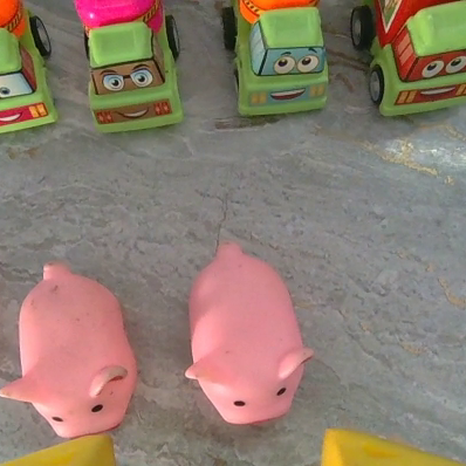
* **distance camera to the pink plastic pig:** 11.8 cm.
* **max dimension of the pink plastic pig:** 4.5 cm.
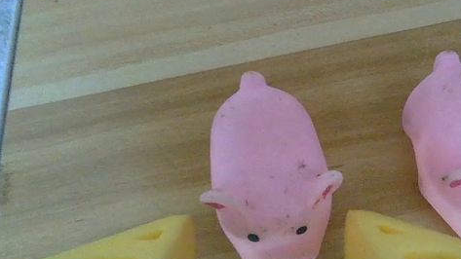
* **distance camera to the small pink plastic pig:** 9.2 cm.
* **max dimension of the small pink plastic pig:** 4.4 cm.
